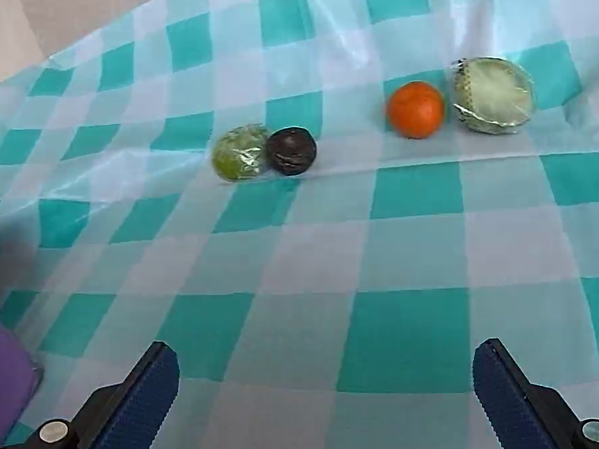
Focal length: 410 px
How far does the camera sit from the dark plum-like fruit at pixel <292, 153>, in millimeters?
Approximately 303 mm.
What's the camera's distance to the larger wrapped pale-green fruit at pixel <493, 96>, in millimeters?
Approximately 266 mm.
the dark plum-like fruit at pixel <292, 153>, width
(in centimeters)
Approximately 3.9 cm.
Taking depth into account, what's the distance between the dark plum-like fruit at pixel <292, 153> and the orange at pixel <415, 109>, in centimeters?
Approximately 9.7 cm.
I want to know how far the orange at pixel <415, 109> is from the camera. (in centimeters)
Approximately 28.5 cm.
